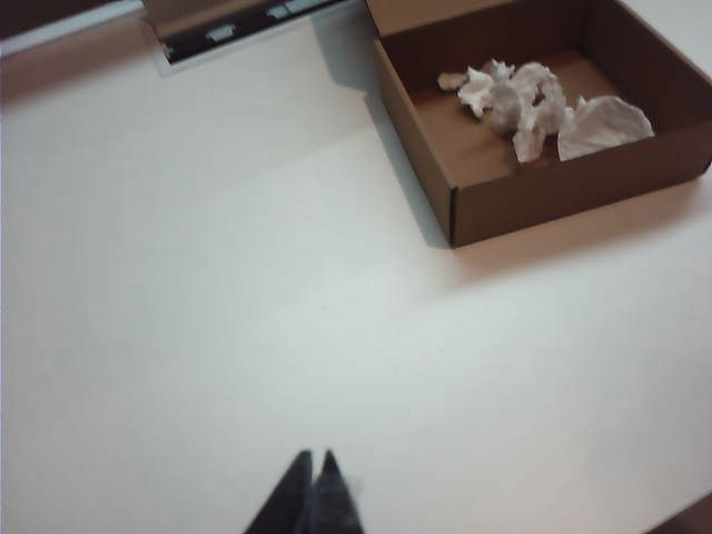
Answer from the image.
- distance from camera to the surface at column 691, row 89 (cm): 37
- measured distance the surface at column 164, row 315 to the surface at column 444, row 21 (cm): 33
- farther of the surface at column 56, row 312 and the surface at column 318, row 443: surface at column 56, row 312
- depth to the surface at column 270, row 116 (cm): 48
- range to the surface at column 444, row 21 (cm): 43
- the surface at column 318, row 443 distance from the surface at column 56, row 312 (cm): 23
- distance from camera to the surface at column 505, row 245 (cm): 37
